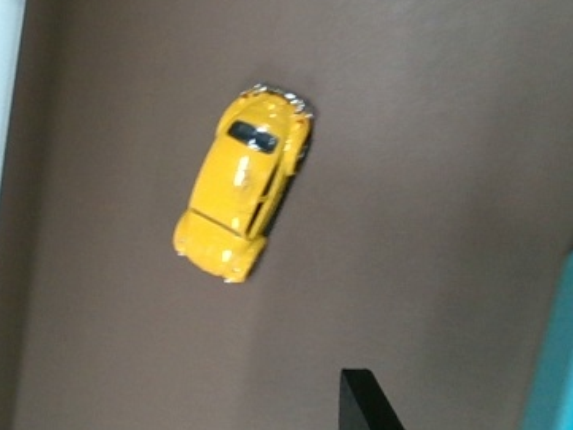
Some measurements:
Right or left: which way to slide the gripper toward the car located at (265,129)?
Right

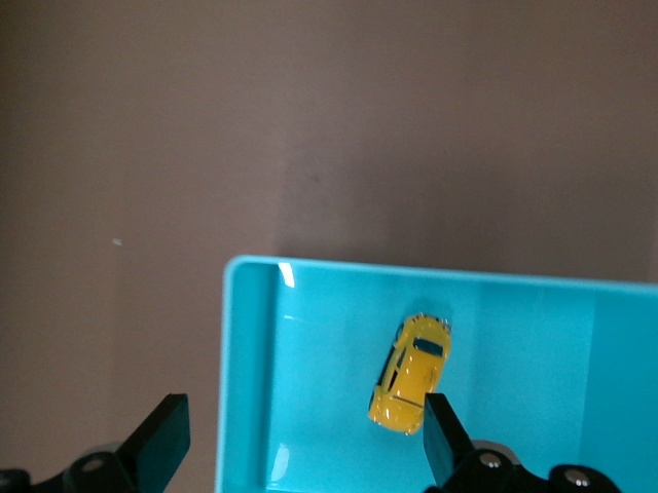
Right or left: which way to slide the gripper toward the car?
Right

